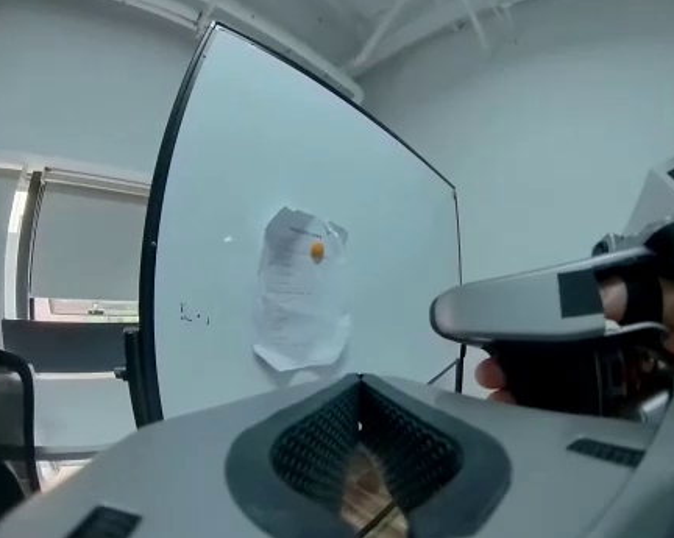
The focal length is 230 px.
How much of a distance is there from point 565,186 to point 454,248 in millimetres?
858

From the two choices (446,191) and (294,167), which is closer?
(294,167)

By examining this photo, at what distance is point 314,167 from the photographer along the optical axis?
47.7 cm

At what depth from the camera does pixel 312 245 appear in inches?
18.23

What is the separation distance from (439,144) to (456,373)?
1585mm

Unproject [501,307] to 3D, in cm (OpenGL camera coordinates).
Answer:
(7.0, -1.8, -8.7)

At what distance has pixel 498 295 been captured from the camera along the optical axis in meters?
0.090

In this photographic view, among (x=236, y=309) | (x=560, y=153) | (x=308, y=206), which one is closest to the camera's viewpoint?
(x=236, y=309)

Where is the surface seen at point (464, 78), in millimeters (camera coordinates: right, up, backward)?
(1002, 1539, -1407)

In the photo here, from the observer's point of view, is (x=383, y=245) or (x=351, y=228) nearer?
(x=351, y=228)

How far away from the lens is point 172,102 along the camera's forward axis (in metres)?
1.164

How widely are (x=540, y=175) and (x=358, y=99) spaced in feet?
5.081

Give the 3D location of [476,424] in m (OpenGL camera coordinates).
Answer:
(0.043, -0.050, -0.060)

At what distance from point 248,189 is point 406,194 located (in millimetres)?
544

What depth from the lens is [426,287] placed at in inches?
31.81

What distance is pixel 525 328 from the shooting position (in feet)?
0.258

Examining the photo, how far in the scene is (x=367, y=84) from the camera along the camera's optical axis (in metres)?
2.112

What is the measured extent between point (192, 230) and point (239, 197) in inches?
3.67

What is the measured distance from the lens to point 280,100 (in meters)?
0.418

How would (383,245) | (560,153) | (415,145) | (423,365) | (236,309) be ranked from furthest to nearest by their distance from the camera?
(415,145) > (560,153) > (423,365) > (383,245) > (236,309)

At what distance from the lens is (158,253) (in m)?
0.283

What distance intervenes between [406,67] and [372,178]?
2147 mm

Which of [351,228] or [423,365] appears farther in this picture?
[423,365]
